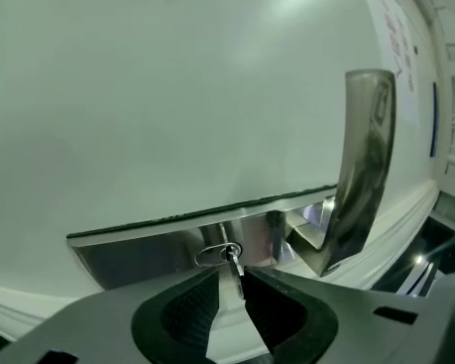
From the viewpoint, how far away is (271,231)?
0.389 ft

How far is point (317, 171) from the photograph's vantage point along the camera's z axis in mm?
124

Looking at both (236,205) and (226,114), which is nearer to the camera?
(226,114)

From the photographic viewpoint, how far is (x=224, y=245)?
111mm

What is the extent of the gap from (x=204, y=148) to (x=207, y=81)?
41 mm

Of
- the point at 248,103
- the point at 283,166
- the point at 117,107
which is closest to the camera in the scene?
the point at 117,107

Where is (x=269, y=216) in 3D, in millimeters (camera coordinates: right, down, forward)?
(33, 27, 114)

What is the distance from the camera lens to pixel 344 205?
7.6cm

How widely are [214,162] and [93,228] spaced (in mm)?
103

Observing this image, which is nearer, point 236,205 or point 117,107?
point 117,107

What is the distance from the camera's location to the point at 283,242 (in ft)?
0.41

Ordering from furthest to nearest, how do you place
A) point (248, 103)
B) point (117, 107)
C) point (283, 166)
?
1. point (283, 166)
2. point (248, 103)
3. point (117, 107)

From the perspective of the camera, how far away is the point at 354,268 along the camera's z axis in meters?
0.15

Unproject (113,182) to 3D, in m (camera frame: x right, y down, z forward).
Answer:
(-0.073, -0.001, 0.083)

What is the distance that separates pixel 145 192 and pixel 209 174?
44 mm

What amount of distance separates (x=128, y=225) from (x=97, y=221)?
24 millimetres

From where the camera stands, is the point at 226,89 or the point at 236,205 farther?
the point at 236,205

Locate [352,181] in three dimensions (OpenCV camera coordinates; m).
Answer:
(0.070, -0.002, 0.070)

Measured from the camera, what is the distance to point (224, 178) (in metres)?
0.10

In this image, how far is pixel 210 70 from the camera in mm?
81

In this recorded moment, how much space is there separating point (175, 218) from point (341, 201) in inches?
4.33

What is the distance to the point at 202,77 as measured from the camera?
0.268ft

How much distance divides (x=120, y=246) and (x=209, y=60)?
138mm
